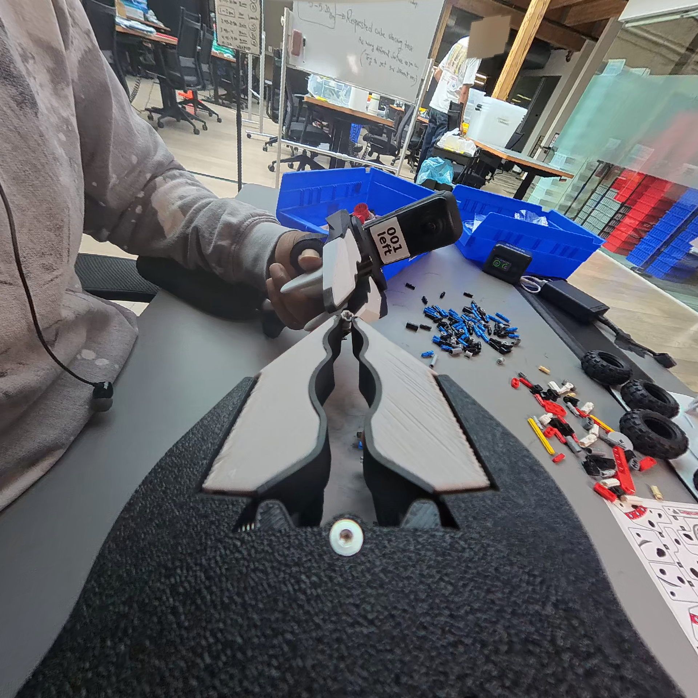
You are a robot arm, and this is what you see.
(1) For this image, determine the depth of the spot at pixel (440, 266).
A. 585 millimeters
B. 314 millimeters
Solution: A.
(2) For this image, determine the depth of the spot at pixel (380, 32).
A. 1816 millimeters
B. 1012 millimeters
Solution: A.
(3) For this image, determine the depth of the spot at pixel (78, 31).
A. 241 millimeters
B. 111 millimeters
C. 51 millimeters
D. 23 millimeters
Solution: A.
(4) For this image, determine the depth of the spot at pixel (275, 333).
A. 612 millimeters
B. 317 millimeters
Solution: B.
